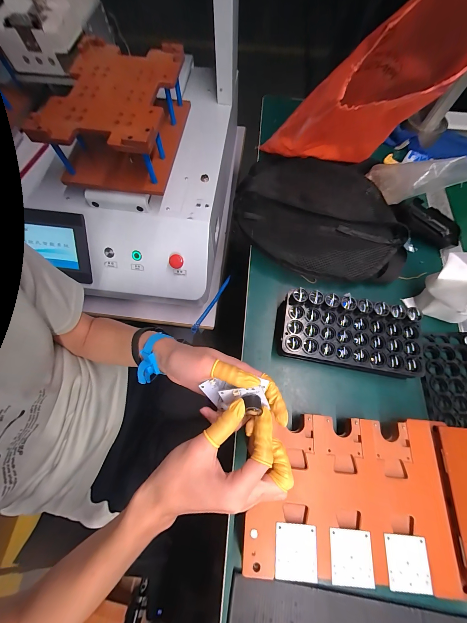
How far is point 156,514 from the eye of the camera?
0.232 metres

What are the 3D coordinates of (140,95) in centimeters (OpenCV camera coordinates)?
(-15.6, -36.4, 41.1)

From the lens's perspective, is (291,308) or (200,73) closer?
(291,308)

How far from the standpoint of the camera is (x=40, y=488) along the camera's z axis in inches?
14.97

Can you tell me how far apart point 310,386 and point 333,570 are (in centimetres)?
19.3

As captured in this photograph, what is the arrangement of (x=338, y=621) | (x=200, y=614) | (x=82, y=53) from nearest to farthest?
(x=338, y=621) → (x=82, y=53) → (x=200, y=614)

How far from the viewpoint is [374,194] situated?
1.397 feet

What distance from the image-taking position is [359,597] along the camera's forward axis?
0.276 metres

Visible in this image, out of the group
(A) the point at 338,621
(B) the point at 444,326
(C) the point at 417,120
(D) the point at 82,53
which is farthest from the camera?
(C) the point at 417,120

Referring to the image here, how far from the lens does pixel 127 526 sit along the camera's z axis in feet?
0.776

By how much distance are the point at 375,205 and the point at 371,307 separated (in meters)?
0.190

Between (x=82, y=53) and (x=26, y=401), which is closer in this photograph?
(x=26, y=401)

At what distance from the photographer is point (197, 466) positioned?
0.733 feet

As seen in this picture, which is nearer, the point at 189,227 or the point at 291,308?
the point at 291,308

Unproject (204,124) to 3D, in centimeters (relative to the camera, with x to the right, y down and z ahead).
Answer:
(-8.3, -53.7, 69.9)

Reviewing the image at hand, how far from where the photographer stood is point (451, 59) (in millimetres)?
369

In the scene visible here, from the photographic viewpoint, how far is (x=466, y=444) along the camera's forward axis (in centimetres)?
27.6

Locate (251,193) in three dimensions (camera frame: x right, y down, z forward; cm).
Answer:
(3.2, -21.6, 44.7)

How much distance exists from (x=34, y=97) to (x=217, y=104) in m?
0.414

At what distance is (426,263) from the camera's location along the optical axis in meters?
0.437

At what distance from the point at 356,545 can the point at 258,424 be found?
182 mm

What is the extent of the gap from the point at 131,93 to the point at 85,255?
12.18 inches

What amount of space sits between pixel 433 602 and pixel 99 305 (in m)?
0.730
